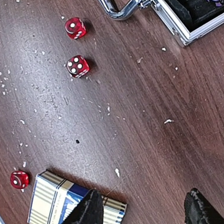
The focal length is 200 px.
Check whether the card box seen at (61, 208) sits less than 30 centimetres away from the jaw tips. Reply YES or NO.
YES.
